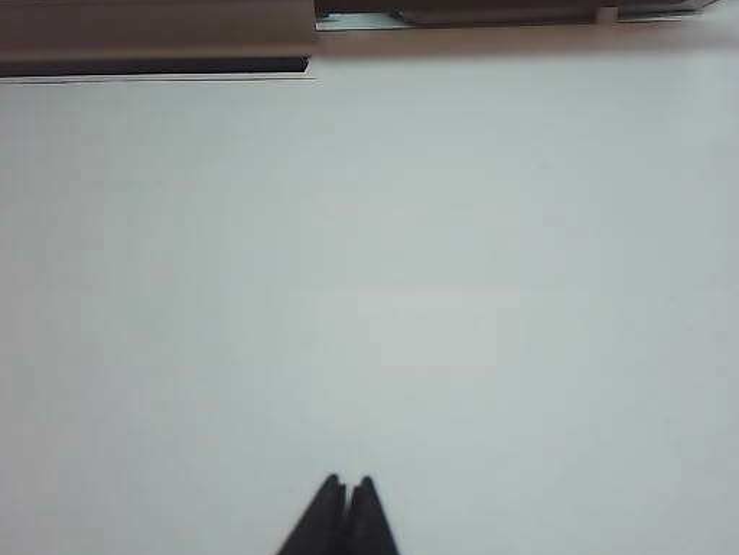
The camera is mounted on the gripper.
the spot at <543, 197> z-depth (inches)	16.9
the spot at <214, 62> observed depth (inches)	27.7
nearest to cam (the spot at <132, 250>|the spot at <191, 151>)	spot at <132, 250>
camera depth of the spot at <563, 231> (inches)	15.5
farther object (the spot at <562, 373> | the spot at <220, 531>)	spot at <562, 373>
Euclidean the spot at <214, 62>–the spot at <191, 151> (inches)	8.9
